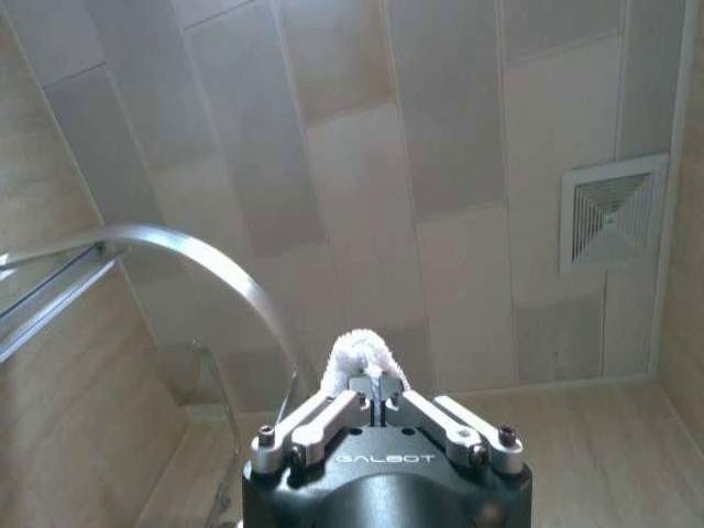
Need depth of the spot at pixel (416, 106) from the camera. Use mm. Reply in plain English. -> The distance from the camera to the spot at pixel (416, 106) comes out to 942 millimeters.
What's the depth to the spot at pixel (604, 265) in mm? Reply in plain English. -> The spot at pixel (604, 265) appears at a camera distance of 1044 millimeters.
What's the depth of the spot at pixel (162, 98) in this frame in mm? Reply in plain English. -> From the lens, the spot at pixel (162, 98) is about 1038 millimeters away.
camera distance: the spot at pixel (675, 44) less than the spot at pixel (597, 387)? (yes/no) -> yes
